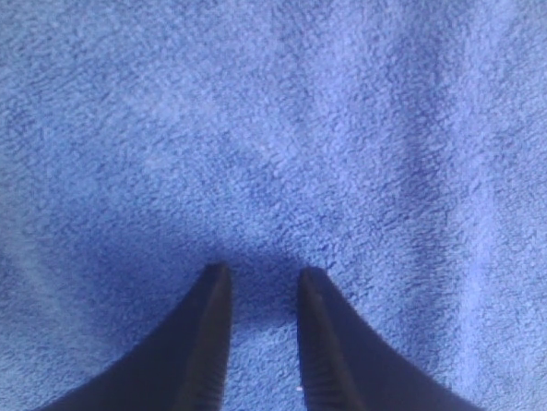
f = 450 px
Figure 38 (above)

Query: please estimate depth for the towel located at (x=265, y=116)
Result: The range from the camera to the towel located at (x=265, y=116) is 10.2 cm.
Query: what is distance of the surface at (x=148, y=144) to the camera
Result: In this image, the depth of the surface at (x=148, y=144) is roughly 10.0 cm.
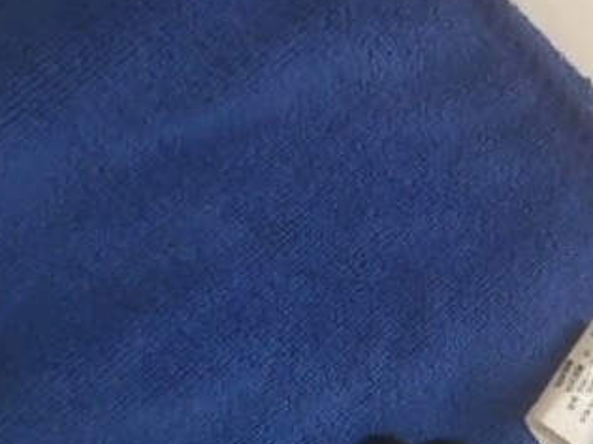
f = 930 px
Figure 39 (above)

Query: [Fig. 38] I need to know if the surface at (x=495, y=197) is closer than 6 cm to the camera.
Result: no
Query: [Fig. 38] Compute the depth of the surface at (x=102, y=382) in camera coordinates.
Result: The surface at (x=102, y=382) lies at roughly 6.7 cm from the camera.
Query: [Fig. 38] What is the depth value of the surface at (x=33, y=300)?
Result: The camera is separated from the surface at (x=33, y=300) by 10.9 cm.
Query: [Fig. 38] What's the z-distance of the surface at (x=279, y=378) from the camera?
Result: Looking through the camera, the surface at (x=279, y=378) is about 13.2 cm away.
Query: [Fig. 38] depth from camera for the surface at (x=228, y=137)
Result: The surface at (x=228, y=137) is at a depth of 10.2 cm.
